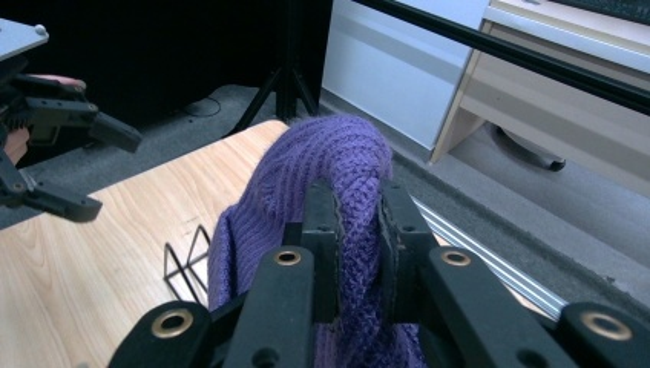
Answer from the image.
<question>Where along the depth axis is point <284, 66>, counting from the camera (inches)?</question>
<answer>59.8 inches</answer>
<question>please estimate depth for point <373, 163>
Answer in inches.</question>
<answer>4.3 inches</answer>
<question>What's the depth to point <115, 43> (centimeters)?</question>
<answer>130.7 centimeters</answer>
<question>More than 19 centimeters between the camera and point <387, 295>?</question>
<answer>No</answer>
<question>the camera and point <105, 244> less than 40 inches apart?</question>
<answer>Yes</answer>
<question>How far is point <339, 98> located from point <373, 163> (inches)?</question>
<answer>71.2 inches</answer>
